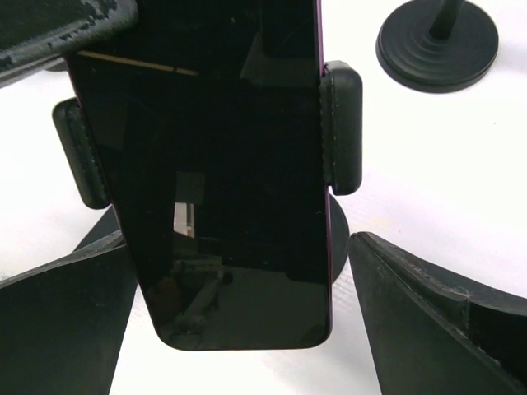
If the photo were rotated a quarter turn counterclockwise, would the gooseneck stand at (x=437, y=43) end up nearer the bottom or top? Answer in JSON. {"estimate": "top"}
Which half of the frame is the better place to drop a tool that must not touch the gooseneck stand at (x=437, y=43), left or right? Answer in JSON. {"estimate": "left"}
